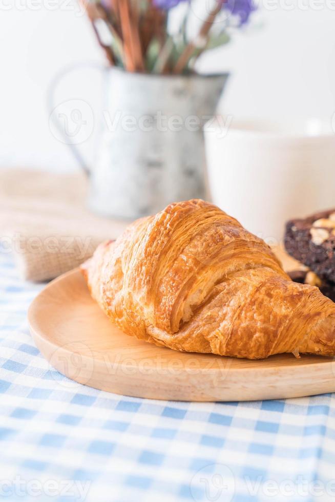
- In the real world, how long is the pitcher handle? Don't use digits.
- eleven centimetres
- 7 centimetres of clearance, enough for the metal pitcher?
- no
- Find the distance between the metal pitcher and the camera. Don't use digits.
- eighty-five centimetres
